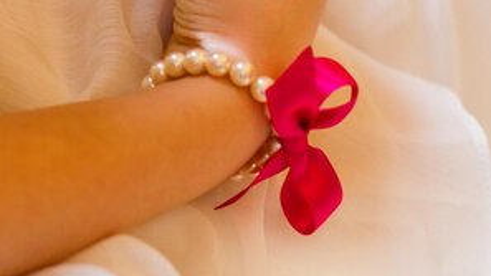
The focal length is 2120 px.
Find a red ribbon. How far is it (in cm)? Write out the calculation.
Location: (293, 138)
Endpoints: (298, 232), (311, 50)
Size in the image = sqrt((311 - 298)^2 + (232 - 50)^2) = 182 px
True size: about 6.1 cm
Distance from the camera = focal length * true size / size in the image = 2120 * 6.1 / 182 = 71.1 cm
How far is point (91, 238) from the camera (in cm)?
66.1
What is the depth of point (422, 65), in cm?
79.2
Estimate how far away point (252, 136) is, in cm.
71.0
